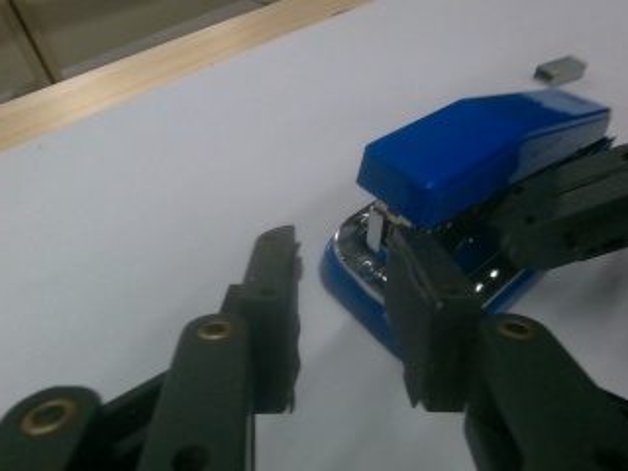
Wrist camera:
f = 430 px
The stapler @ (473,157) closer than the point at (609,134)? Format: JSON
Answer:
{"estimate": true}
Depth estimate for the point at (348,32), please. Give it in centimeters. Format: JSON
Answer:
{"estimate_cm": 28.9}
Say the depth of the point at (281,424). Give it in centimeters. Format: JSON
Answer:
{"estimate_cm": 12.1}
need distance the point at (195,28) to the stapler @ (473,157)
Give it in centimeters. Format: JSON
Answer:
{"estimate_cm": 152.2}
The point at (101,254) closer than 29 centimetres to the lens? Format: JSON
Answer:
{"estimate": true}
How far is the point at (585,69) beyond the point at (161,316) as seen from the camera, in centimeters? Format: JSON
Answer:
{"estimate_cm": 10.3}
